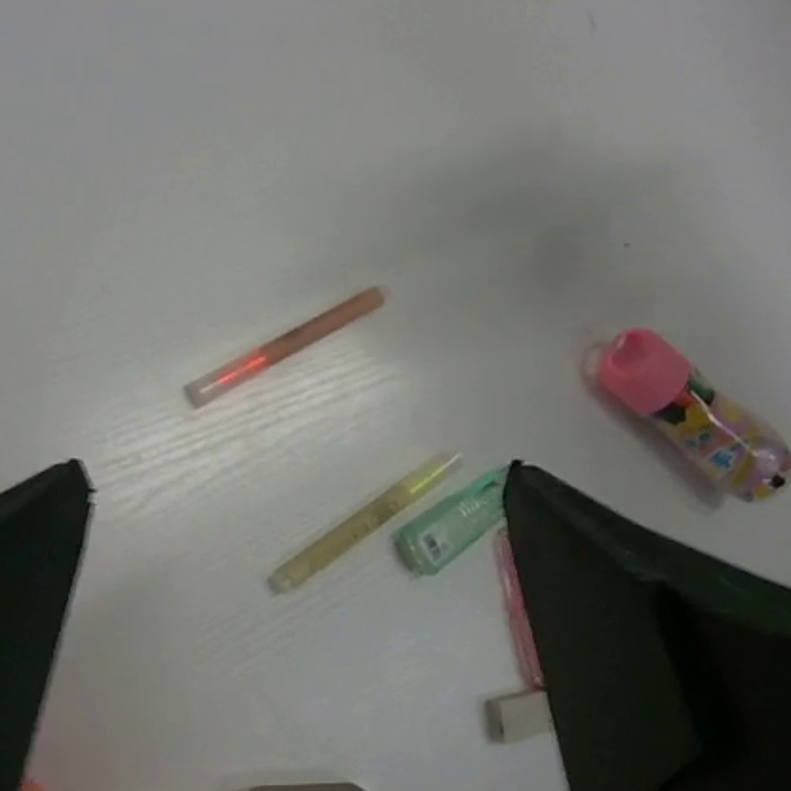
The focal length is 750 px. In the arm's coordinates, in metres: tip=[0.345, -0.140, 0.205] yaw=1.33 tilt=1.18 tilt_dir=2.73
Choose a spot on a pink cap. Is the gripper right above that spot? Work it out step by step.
Pink cap: pixel (643, 369)
Going straight down, the gripper lands at: (141, 545)
Error right in the image: about 0.277 m
Error up in the image: about 0.103 m
Image right, in the arm's axes = (cos(yaw), sin(yaw)) = (cos(1.33), sin(1.33)) = (0.238, 0.971)
Image up, in the arm's axes = (-sin(yaw), cos(yaw)) = (-0.971, 0.238)
Move = error right * image right + error up * image up = 0.277 * (0.238, 0.971) + 0.103 * (-0.971, 0.238) = (-0.034, 0.293) m
Goal = tip + move = (0.345, -0.140) + (-0.034, 0.293) = (0.311, 0.153) m
Length of the move = sqrt((-0.034)^2 + 0.293^2) = 0.295 m
Lined up (within 0.02 m)? 0.295 >= 0.02, so no
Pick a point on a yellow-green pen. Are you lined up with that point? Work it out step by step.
Yellow-green pen: pixel (405, 491)
Going straight down, the gripper lands at: (141, 545)
Error right in the image: about 0.131 m
Error up in the image: about 0.029 m
Image right, in the arm's axes = (cos(yaw), sin(yaw)) = (cos(1.33), sin(1.33)) = (0.238, 0.971)
Image up, in the arm's axes = (-sin(yaw), cos(yaw)) = (-0.971, 0.238)
Move = error right * image right + error up * image up = 0.131 * (0.238, 0.971) + 0.029 * (-0.971, 0.238) = (0.003, 0.134) m
Goal = tip + move = (0.345, -0.140) + (0.003, 0.134) = (0.348, -0.006) m
Length of the move = sqrt(0.003^2 + 0.134^2) = 0.134 m
Lined up (within 0.02 m)? 0.134 >= 0.02, so no
